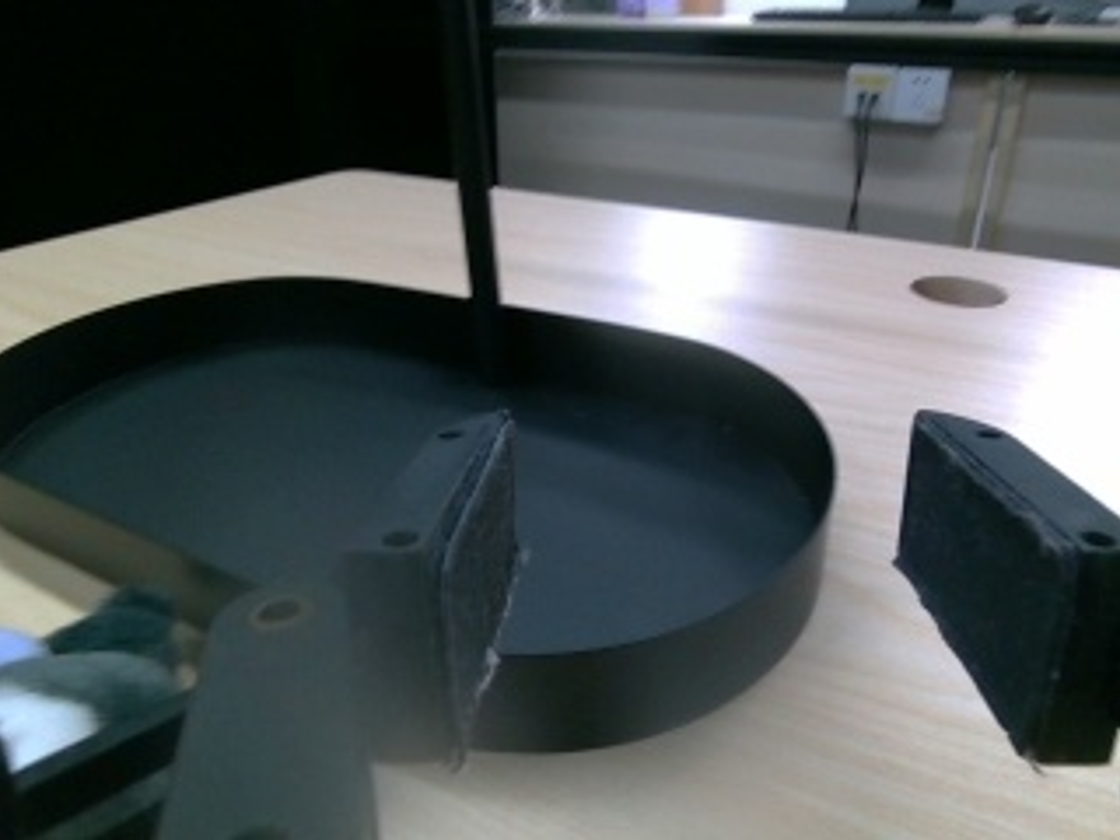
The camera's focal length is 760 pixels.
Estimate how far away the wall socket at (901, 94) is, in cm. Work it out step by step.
Physical size ≈ 16.7 cm
Endpoints: (845, 92), (946, 97)
Size in the image = √((946 − 845)² + (97 − 92)²) = 101 px
Distance from the camera = focal length × physical size / size in the image = 760 × 16.7 / 101 = 125.7 cm
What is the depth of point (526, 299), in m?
0.405
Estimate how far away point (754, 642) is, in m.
0.167
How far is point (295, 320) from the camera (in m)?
0.336
